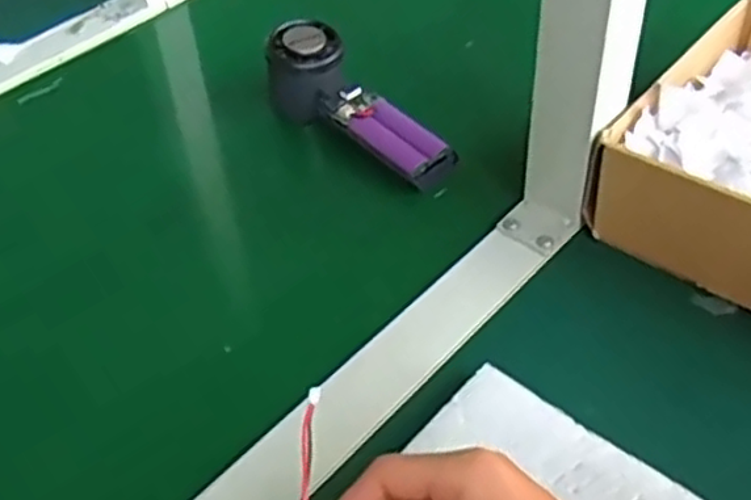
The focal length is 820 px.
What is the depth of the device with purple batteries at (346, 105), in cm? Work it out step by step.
Endpoints: (273, 30), (431, 190)
Real span ≈ 16.0 cm
Span in pixels = √((431 − 273)² + (190 − 30)²) = 225 px
Depth = focal length × real span ÷ span in pixels = 820 × 16.0 ÷ 225 = 58.3 cm
